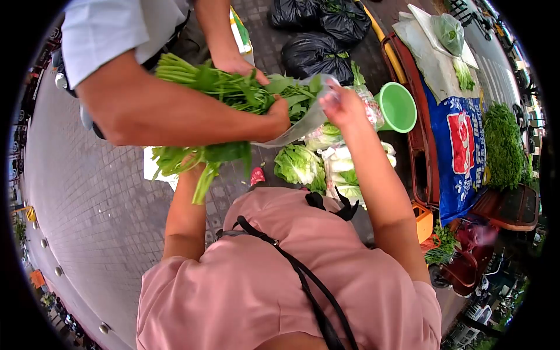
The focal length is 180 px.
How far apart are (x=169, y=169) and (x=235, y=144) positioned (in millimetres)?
127

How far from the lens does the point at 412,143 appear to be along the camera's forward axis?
3.462 feet

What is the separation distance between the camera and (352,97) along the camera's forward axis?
11.85 inches

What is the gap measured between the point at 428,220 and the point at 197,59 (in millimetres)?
1641

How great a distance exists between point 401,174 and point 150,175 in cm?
201.0

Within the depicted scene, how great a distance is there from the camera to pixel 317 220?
0.275 metres

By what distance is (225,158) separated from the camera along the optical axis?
297mm

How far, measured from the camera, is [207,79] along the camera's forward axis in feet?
0.601

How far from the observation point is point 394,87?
3.348 feet

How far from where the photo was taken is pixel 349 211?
33.8 centimetres

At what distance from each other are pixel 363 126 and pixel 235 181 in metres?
1.020

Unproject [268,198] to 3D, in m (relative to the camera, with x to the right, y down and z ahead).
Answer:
(-0.028, 0.049, 0.405)

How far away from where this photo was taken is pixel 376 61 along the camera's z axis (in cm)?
114.1

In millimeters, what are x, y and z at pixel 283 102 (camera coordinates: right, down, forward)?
(4, -145, 332)

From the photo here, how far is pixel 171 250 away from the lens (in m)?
0.254

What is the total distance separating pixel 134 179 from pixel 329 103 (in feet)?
5.026

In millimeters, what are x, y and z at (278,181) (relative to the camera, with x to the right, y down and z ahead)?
(-20, 34, 1252)
